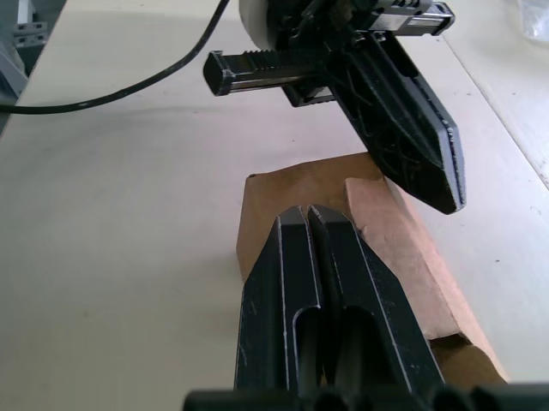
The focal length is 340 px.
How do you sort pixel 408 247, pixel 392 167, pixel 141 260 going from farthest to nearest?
pixel 141 260 → pixel 392 167 → pixel 408 247

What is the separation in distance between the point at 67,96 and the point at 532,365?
32.3 cm

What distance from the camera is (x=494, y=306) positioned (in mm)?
181

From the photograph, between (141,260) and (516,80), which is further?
(516,80)

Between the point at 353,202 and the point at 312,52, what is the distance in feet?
0.24

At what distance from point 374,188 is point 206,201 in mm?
115

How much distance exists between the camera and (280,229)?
0.08 meters

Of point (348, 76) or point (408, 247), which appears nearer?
point (408, 247)

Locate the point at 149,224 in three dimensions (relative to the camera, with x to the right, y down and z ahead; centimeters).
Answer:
(-6.8, 1.4, 18.9)

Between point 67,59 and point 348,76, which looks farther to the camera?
point 67,59

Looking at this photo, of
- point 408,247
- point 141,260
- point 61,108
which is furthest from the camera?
point 61,108

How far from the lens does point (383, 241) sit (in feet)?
0.33

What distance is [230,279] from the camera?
174 millimetres

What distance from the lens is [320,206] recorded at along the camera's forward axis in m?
0.10

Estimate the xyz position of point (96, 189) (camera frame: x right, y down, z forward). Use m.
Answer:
(-0.103, -0.006, 0.198)

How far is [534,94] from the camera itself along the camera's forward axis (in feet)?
1.00

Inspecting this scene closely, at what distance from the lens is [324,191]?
117 mm

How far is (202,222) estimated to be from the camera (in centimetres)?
19.3

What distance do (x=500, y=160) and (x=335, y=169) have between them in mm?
200

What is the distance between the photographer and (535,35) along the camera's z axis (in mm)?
363

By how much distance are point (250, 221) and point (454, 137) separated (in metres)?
0.08

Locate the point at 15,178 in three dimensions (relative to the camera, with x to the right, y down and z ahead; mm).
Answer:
(-149, -12, 197)

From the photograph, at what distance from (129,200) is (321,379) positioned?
16.4 cm
